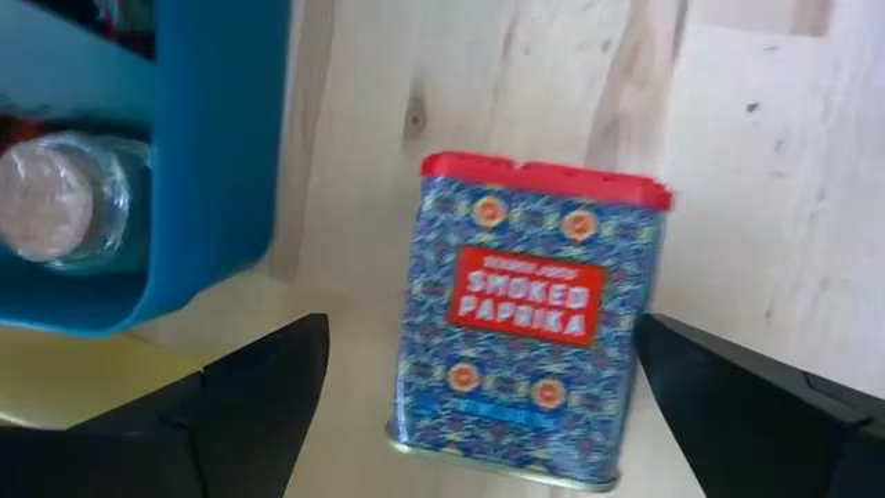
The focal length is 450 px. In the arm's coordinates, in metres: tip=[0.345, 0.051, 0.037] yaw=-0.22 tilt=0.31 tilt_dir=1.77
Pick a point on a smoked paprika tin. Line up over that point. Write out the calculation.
Smoked paprika tin: pixel (539, 233)
Spot straight below the gripper: (488, 328)
Error right in the picture ≈ 0.013 m
Error up in the picture ≈ 0.024 m
Picture right, in the arm's axes = (cos(yaw), sin(yaw)) = (cos(-0.22), sin(-0.22)) = (0.976, -0.218)
Picture up, in the arm's axes = (-sin(yaw), cos(yaw)) = (0.218, 0.976)
Move = error right * picture right + error up * picture up = 0.013 * (0.976, -0.218) + 0.024 * (0.218, 0.976) = (0.018, 0.021) m
New position = tip + move = (0.345, 0.051) + (0.018, 0.021) = (0.363, 0.072) m
Distance to move = sqrt(0.018^2 + 0.021^2) = 0.028 m
Already lined up (within 0.02 m)? 0.028 >= 0.02, so no
